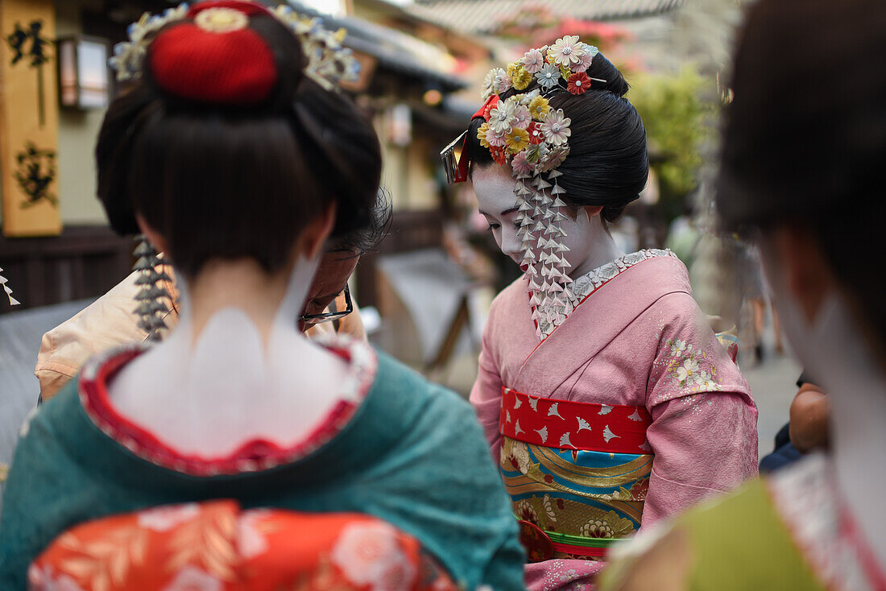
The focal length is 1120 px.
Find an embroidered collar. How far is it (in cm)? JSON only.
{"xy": [245, 452], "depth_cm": 95.8}
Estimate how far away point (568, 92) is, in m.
1.459
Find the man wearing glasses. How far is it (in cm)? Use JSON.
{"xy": [124, 324], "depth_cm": 138.8}
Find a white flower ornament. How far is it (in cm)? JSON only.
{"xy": [536, 163], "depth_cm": 142.6}
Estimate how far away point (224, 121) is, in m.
0.952
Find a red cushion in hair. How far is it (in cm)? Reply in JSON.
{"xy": [213, 64], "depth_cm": 93.4}
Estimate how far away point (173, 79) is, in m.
0.943
